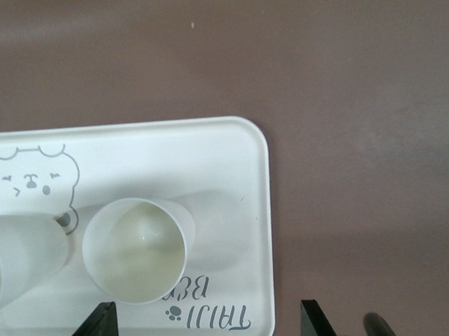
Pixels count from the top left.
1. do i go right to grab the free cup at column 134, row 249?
No.
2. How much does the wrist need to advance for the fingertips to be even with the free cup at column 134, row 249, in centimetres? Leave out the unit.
12.3
